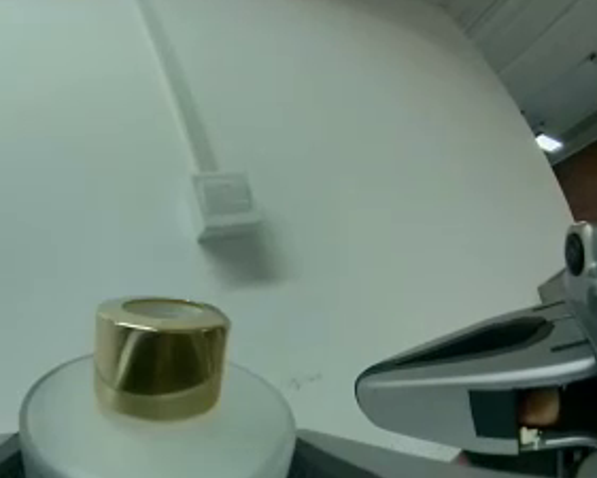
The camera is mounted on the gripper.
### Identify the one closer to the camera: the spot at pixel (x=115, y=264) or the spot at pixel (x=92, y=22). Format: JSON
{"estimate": "spot at pixel (x=115, y=264)"}

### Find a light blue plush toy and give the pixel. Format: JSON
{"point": null}

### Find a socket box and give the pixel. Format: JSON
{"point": [228, 202]}

